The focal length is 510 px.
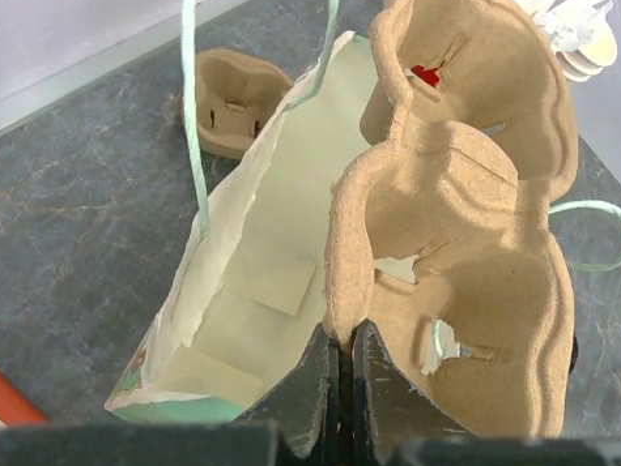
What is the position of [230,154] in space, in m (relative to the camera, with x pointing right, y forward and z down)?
(-0.072, 0.480, -0.071)

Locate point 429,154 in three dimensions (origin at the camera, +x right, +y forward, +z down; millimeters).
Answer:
(39, 167, -25)

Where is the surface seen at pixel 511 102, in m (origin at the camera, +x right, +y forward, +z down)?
(0.089, 0.224, -0.058)

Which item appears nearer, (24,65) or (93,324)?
(93,324)

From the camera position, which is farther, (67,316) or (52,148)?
(52,148)

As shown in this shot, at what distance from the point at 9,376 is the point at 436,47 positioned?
0.379m

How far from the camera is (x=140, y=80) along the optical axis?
0.522 metres

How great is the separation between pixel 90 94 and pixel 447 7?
383 mm

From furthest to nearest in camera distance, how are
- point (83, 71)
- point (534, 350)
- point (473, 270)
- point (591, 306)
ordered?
point (591, 306) > point (83, 71) > point (473, 270) > point (534, 350)

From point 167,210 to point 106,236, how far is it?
0.191 feet

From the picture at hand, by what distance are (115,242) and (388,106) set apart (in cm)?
34.5

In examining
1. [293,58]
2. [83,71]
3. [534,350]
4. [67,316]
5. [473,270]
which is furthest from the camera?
[293,58]

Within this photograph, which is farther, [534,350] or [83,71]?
[83,71]

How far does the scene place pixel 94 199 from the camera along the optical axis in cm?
46.6

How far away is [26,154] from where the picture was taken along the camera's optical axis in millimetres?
458

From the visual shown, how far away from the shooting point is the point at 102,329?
1.416 ft

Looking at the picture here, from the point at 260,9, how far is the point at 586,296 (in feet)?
1.808

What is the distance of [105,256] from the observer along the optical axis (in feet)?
1.485

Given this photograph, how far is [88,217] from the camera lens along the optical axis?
1.502 ft

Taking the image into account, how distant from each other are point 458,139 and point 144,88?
16.76 inches

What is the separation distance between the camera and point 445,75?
23.7 cm

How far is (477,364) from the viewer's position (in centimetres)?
18.1

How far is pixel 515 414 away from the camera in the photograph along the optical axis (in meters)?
0.164
